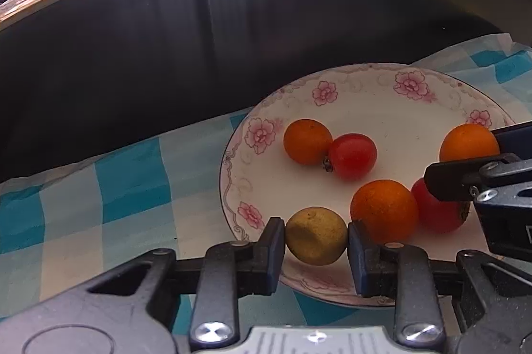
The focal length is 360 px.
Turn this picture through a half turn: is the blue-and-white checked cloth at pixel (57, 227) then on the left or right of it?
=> right
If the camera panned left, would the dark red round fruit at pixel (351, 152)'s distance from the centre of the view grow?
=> yes
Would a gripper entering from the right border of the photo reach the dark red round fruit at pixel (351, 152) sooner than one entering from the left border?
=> yes
